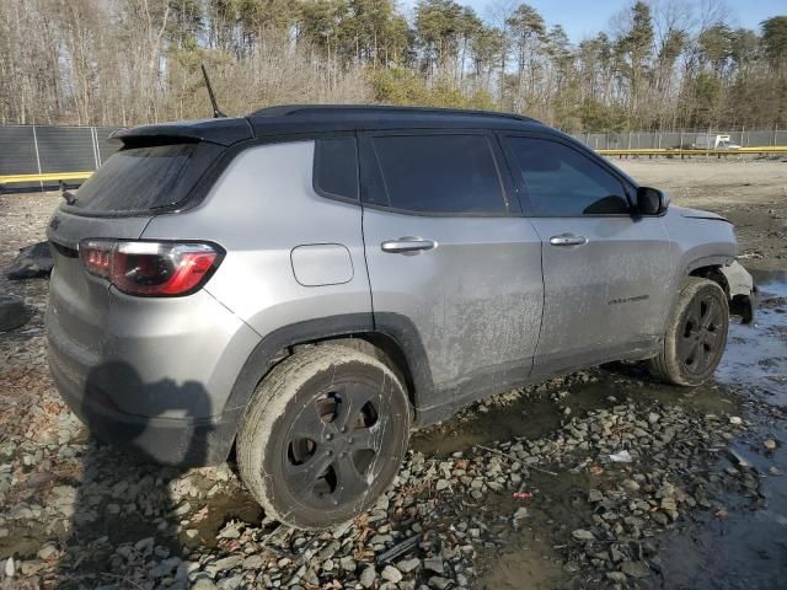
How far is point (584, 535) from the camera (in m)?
2.750
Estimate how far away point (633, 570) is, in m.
2.523
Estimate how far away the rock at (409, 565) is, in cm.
256.1
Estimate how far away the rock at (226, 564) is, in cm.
255.5
